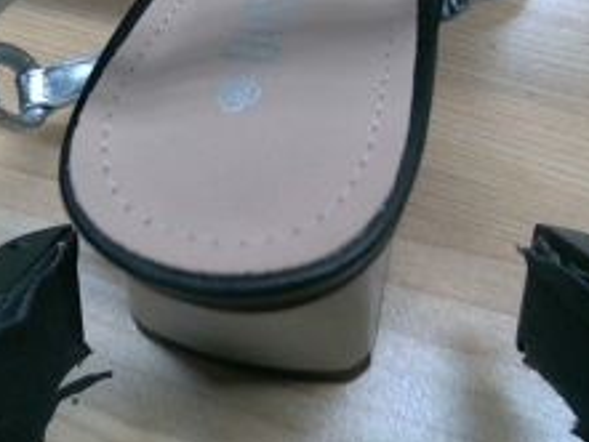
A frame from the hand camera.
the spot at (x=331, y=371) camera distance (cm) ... 12
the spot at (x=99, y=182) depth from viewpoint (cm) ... 8
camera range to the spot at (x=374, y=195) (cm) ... 8
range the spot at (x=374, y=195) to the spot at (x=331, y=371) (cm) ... 5
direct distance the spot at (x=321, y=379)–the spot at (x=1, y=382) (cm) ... 7
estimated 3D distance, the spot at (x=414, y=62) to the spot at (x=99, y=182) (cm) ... 5
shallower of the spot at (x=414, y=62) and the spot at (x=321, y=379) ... spot at (x=414, y=62)
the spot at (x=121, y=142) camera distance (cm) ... 9
